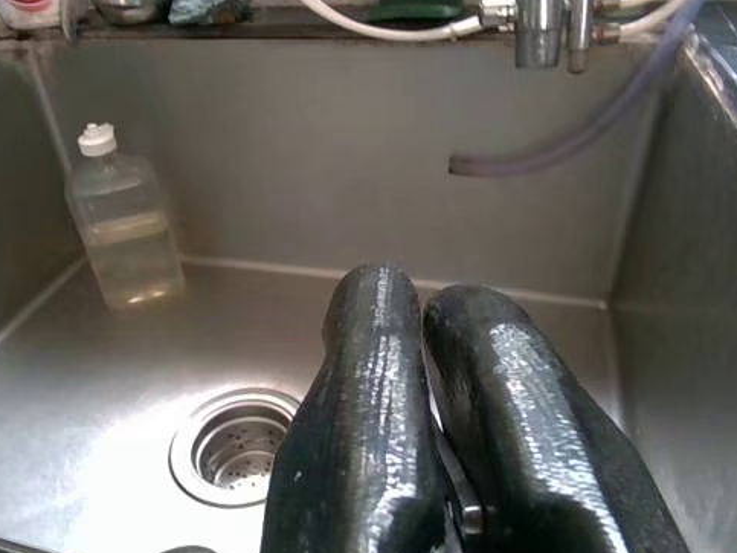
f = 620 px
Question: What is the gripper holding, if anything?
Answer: The gripper does not appear to be holding anything.

Question: Where along the depth axis is the spot at pixel (524, 281), counting from the camera (cm)? Number only.
Answer: 55.1

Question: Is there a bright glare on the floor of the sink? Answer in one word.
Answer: Yes

Question: How much distance separates the camera from the spot at pixel (479, 301) (cm)? Number only.
Answer: 8.4

Question: What's the depth to the round drain strainer seen at (232, 442) (cm)? Number only.
Answer: 46.6

Question: farther from camera: the spot at pixel (32, 245) or the spot at pixel (11, 442)?
Answer: spot at pixel (32, 245)

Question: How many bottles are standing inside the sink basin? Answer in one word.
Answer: One

